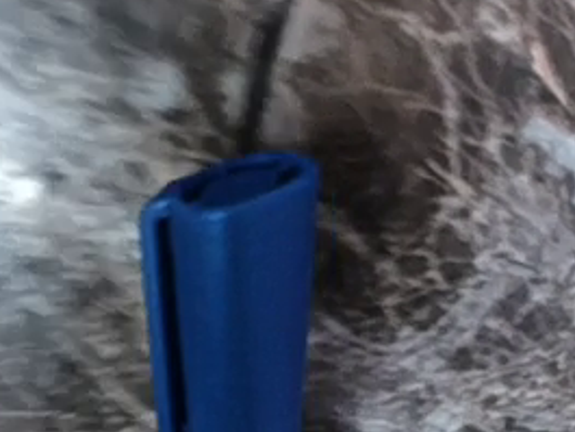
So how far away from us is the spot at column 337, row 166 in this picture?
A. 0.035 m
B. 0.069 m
B

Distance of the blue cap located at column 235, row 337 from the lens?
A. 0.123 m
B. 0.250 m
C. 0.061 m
C

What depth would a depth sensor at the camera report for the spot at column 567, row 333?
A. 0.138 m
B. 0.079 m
B

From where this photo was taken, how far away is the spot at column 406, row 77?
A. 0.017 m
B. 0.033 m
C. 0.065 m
C

